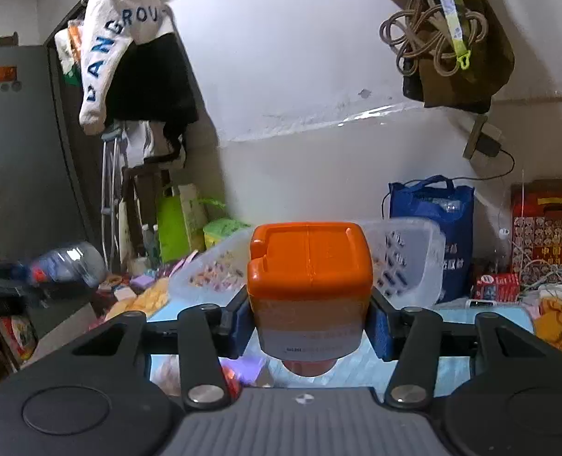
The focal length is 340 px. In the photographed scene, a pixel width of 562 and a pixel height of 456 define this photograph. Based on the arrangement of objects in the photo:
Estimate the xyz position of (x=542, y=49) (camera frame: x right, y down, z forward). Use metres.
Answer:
(0.692, -0.476, 0.630)

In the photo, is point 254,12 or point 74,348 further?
point 254,12

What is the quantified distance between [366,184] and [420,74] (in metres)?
0.444

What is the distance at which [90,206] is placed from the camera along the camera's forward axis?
2327 mm

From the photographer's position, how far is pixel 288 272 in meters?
0.107

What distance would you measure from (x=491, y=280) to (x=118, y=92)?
1.313 metres

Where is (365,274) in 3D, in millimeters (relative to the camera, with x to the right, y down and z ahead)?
(26, 15, 105)

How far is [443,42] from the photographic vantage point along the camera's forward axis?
1.903 feet

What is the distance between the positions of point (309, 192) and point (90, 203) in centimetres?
192.7

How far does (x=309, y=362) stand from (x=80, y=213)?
268.7 cm

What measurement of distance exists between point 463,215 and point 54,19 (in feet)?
8.928

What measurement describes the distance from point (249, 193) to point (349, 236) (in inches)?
47.82

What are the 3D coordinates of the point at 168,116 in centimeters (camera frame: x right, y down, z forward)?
(-41.5, -40.0, 116.5)

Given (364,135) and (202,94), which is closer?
(364,135)

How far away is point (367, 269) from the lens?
106 mm

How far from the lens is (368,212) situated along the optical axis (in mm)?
1089

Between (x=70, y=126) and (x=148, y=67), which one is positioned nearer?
(x=148, y=67)

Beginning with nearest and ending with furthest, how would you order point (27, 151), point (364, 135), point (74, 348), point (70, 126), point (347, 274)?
point (74, 348) < point (347, 274) < point (364, 135) < point (27, 151) < point (70, 126)

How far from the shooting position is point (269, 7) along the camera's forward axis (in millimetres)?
1007

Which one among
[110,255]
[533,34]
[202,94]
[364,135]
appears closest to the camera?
[533,34]

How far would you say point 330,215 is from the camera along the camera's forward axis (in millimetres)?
1170

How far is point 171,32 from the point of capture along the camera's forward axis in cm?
119.0

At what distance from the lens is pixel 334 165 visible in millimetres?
1095
